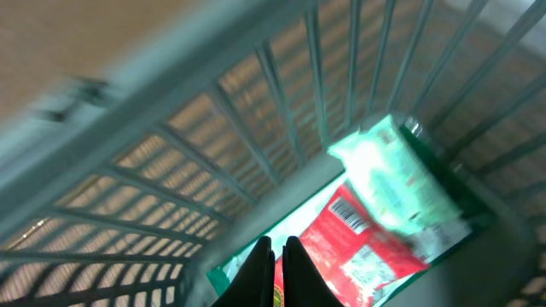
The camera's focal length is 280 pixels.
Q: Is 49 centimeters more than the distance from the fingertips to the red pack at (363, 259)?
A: Yes.
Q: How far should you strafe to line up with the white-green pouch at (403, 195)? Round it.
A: It comes to 13 centimeters right.
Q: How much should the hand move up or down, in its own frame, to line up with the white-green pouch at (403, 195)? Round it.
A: Move 9 centimeters down.
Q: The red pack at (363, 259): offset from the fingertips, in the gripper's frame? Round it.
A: Go 9 centimeters right, 15 centimeters down and 13 centimeters forward.
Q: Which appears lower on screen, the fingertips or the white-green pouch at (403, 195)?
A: The fingertips are lower in the camera image.
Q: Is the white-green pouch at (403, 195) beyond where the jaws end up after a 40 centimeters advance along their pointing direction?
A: No.
